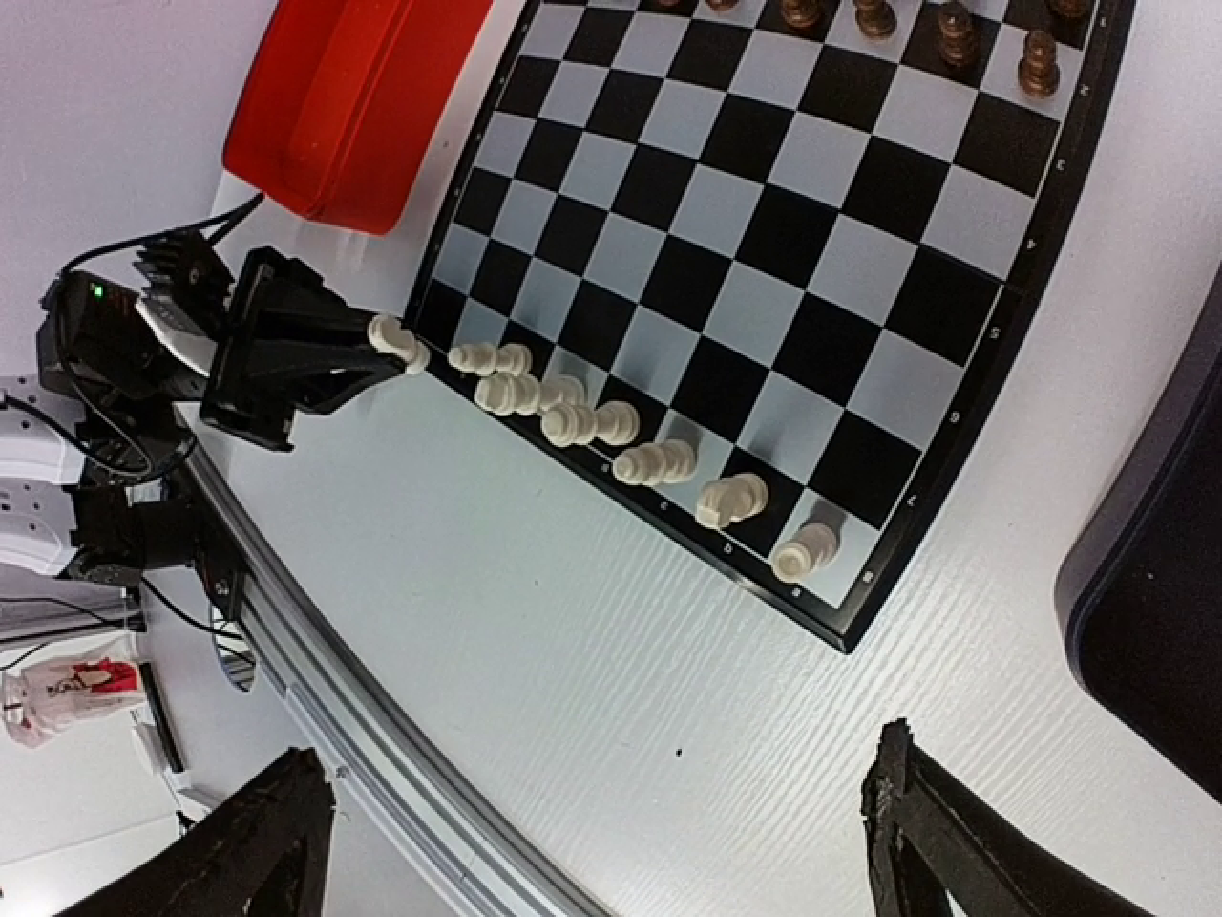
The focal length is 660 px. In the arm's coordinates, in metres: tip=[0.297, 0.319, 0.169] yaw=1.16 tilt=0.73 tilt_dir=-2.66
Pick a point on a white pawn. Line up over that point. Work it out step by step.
White pawn: pixel (808, 553)
Going straight down, the gripper lands at: (841, 590)
Error right in the image ~ -0.004 m
Error up in the image ~ 0.018 m
Image right, in the arm's axes = (cos(yaw), sin(yaw)) = (cos(1.16), sin(1.16)) = (0.399, 0.917)
Image up, in the arm's axes = (-sin(yaw), cos(yaw)) = (-0.917, 0.399)
Move = error right * image right + error up * image up = -0.004 * (0.399, 0.917) + 0.018 * (-0.917, 0.399) = (-0.018, 0.004) m
Goal = tip + move = (0.297, 0.319) + (-0.018, 0.004) = (0.279, 0.323) m
Distance to move = sqrt((-0.018)**2 + 0.004**2) = 0.018 m
Lined up already (within 0.02 m)? 0.018 < 0.02, so yes
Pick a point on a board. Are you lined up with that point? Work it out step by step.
Board: pixel (783, 237)
Going straight down, the gripper lands at: (841, 590)
Error right in the image ~ -0.018 m
Error up in the image ~ 0.129 m
Image right, in the arm's axes = (cos(yaw), sin(yaw)) = (cos(1.16), sin(1.16)) = (0.399, 0.917)
Image up, in the arm's axes = (-sin(yaw), cos(yaw)) = (-0.917, 0.399)
Move = error right * image right + error up * image up = -0.018 * (0.399, 0.917) + 0.129 * (-0.917, 0.399) = (-0.125, 0.035) m
Goal = tip + move = (0.297, 0.319) + (-0.125, 0.035) = (0.172, 0.354) m
Distance to move = sqrt((-0.125)**2 + 0.035**2) = 0.130 m
Lined up (within 0.02 m)? 0.130 >= 0.02, so no
